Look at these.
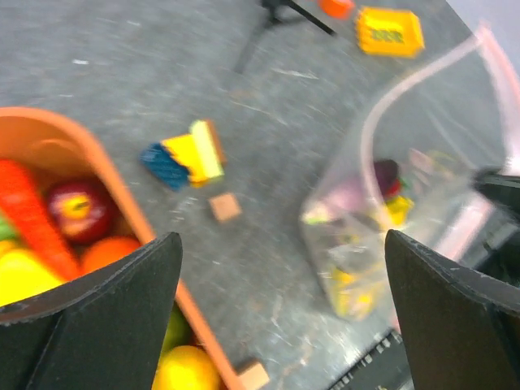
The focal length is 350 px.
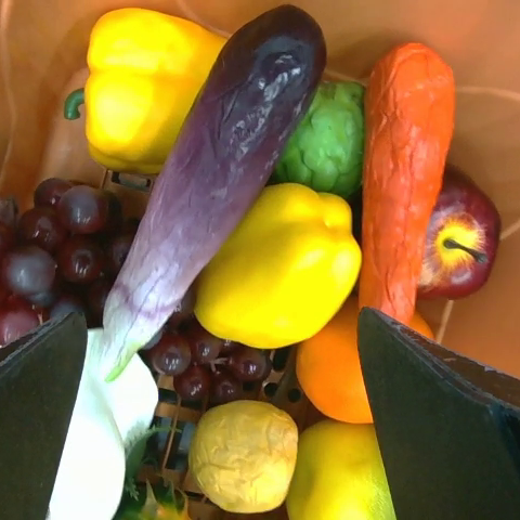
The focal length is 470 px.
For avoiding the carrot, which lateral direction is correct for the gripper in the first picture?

Right

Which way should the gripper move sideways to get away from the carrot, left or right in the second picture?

Left

